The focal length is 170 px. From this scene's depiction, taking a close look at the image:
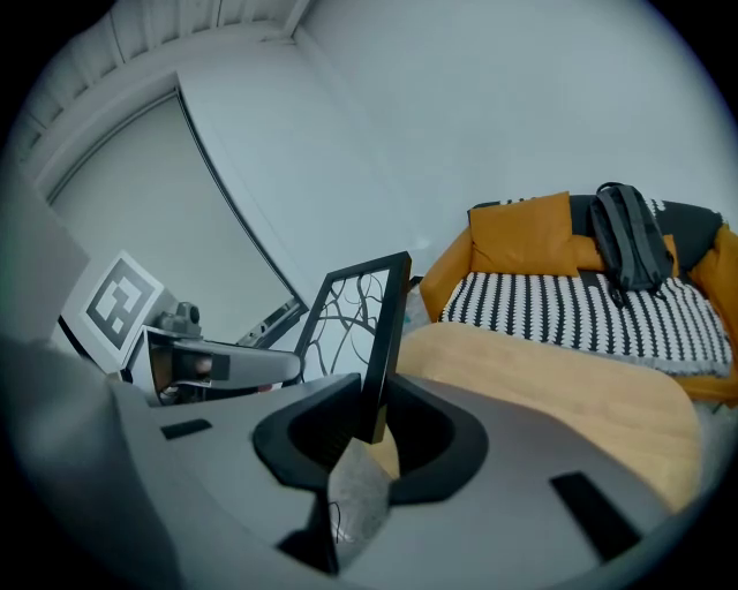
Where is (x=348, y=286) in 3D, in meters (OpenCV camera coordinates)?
(-0.022, -0.006, 0.158)

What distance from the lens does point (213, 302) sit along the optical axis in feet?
2.75

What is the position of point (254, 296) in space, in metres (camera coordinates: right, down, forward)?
(-0.749, 0.026, 0.976)

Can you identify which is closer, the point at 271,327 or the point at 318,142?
the point at 318,142

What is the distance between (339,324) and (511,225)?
883 millimetres

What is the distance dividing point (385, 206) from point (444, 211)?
1.495 ft

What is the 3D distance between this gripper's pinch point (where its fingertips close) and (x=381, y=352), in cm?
2.0

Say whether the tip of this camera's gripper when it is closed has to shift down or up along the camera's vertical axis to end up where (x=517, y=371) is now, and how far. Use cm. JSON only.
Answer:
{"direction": "down", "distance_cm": 14.5}

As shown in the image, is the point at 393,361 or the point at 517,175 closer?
the point at 393,361

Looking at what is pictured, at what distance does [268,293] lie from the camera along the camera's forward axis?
101.9 cm

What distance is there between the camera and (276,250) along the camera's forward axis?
37.05 inches

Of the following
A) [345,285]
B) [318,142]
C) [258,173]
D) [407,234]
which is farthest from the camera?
[407,234]

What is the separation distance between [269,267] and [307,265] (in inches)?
9.64

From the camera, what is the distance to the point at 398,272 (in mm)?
140

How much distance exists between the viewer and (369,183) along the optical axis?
1163mm

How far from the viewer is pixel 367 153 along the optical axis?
1103 millimetres

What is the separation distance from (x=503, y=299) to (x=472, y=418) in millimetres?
738

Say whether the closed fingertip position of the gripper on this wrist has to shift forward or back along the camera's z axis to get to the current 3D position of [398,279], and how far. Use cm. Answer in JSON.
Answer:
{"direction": "forward", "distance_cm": 3.1}

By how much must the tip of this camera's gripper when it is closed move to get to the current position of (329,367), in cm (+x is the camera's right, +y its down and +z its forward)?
(-2.8, 0.7, 2.4)

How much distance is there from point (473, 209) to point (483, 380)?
85.1 centimetres

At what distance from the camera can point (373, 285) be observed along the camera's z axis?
0.15 m

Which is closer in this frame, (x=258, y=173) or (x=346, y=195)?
(x=258, y=173)

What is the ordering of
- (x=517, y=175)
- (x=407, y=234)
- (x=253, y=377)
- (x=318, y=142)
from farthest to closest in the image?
(x=407, y=234), (x=318, y=142), (x=517, y=175), (x=253, y=377)

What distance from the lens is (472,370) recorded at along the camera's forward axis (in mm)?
409

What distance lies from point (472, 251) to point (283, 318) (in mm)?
1356

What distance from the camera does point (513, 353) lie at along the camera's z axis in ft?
1.24

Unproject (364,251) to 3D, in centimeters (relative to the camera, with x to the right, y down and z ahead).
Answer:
(-5.8, -30.2, 125.8)
